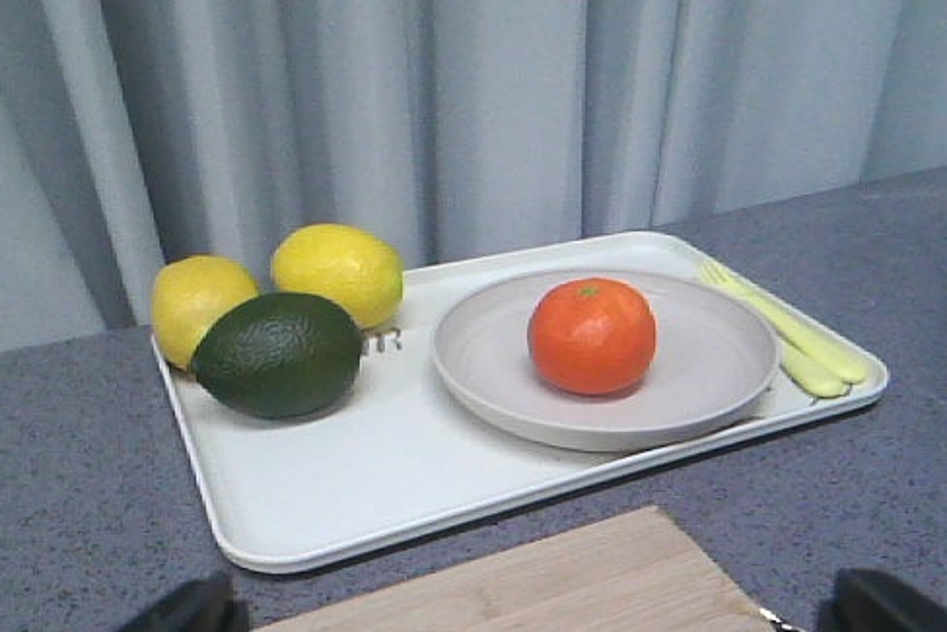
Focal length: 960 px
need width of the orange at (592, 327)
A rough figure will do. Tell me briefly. Around 7 centimetres across.
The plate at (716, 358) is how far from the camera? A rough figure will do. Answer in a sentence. It's 58 centimetres away.
